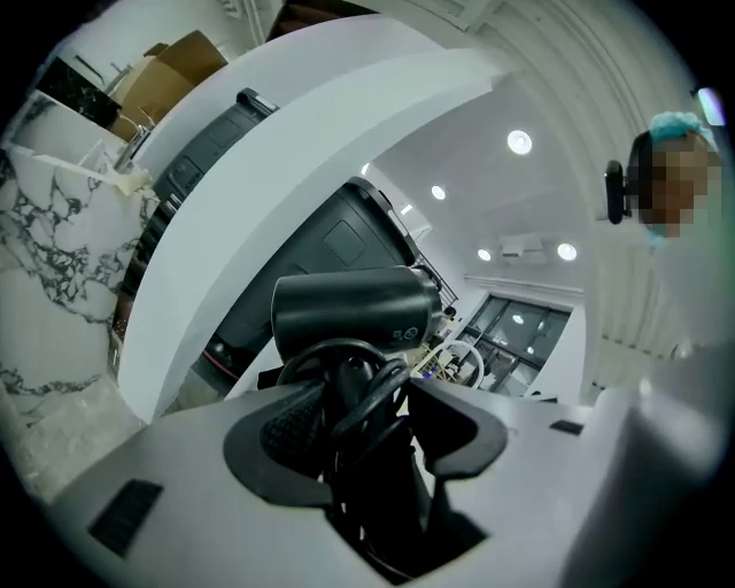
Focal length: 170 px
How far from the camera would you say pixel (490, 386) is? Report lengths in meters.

3.983 meters.

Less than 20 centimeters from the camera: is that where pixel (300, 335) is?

Yes.

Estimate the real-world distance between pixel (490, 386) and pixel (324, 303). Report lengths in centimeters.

586.9 centimeters.

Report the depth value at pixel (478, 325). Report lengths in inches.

235.4 inches.

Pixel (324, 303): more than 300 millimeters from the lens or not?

No.

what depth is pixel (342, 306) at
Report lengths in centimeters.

11.2 centimeters.

